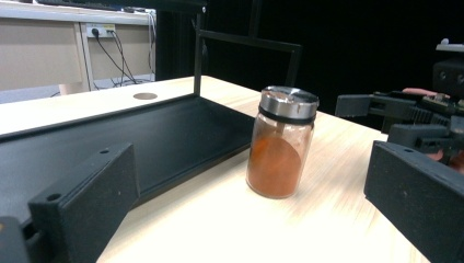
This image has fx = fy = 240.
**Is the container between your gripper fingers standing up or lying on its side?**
Standing upright

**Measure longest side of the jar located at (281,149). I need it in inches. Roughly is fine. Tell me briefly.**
About 4in.

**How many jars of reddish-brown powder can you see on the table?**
One

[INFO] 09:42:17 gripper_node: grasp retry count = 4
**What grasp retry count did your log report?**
4

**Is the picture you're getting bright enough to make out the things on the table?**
Yes, bright enough

